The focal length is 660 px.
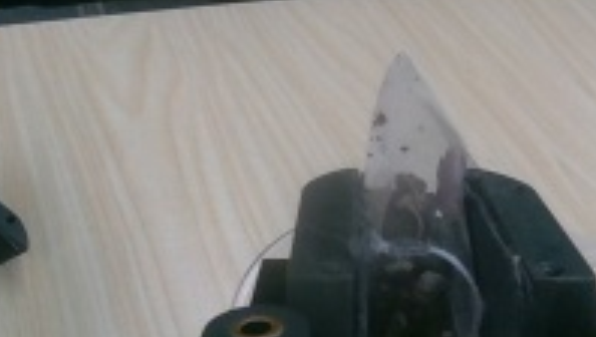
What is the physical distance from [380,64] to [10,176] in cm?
19.0

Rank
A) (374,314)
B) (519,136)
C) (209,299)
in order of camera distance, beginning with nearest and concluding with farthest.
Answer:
(374,314), (209,299), (519,136)

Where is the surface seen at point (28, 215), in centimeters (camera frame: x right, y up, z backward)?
(-10.6, -1.9, -26.9)

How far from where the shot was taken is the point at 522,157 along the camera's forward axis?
0.316m

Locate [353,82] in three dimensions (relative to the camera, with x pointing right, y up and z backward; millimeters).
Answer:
(30, 45, -344)

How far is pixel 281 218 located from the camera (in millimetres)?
273

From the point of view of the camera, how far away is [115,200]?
0.903 ft

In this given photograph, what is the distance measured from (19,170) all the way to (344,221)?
0.767 feet

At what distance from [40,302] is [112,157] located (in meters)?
0.073

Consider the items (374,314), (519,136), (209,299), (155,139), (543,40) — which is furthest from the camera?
(543,40)

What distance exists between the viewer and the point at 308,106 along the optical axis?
32.6 centimetres

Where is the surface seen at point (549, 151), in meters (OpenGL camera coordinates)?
(0.126, 0.008, -0.320)

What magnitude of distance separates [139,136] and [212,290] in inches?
3.49

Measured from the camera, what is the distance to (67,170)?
11.25 inches

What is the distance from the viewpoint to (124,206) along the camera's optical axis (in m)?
0.274

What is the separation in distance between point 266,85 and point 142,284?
0.127 meters

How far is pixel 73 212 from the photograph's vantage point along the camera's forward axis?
0.270m

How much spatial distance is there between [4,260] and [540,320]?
222 mm

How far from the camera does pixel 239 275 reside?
0.254 meters

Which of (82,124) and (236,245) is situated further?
(82,124)

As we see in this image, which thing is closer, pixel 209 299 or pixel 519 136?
pixel 209 299

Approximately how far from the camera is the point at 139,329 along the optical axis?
0.776 feet

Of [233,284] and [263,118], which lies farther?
[263,118]
